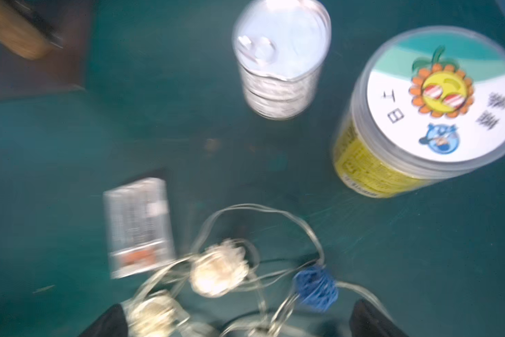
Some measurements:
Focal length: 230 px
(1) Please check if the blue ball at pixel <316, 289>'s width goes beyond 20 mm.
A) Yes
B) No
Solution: A)
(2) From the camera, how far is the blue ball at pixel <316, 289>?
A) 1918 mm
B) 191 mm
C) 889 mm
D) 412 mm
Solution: B)
